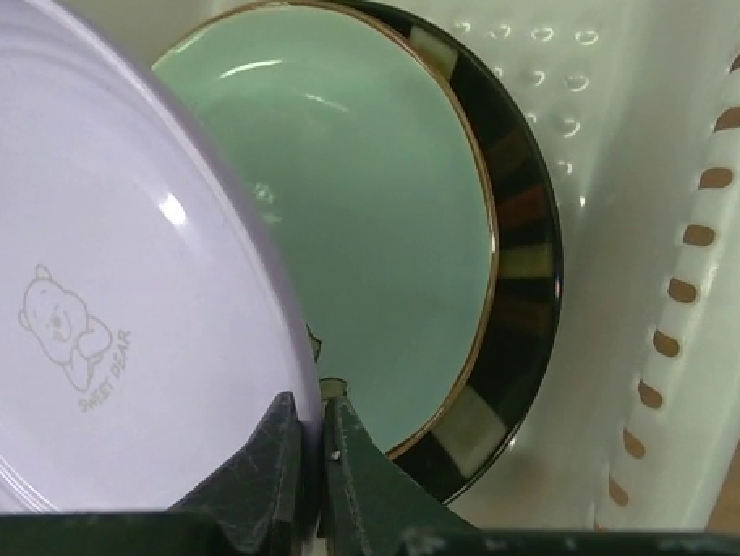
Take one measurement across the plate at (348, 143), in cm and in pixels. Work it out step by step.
Real size ≈ 16.2 cm
Opposite edges: (260, 2), (465, 380)
Apparent size = √((465 - 260)² + (380 - 2)²) = 430 px
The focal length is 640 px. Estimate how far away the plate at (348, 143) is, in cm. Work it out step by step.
Depth = focal length · real size / apparent size = 640 · 16.2 / 430 = 24.1 cm
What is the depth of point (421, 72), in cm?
21.5
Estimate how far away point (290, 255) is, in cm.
26.9
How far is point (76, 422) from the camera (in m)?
0.19
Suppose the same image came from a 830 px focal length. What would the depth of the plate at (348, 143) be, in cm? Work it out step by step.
Depth = focal length · real size / apparent size = 830 · 16.2 / 430 = 31.3 cm
